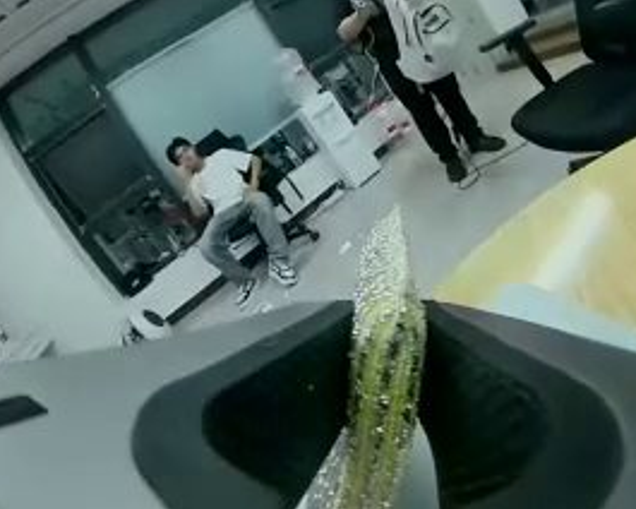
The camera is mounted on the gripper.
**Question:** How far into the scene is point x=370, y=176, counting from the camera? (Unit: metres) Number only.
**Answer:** 3.41

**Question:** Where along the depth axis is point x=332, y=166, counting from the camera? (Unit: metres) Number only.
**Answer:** 3.52

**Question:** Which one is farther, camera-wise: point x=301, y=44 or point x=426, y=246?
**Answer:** point x=301, y=44

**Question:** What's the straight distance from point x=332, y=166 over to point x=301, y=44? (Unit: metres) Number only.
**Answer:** 1.53

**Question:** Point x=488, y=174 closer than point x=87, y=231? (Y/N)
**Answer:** Y.

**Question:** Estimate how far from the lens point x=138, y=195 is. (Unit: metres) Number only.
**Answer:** 3.66

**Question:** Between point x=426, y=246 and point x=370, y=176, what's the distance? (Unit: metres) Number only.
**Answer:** 1.54

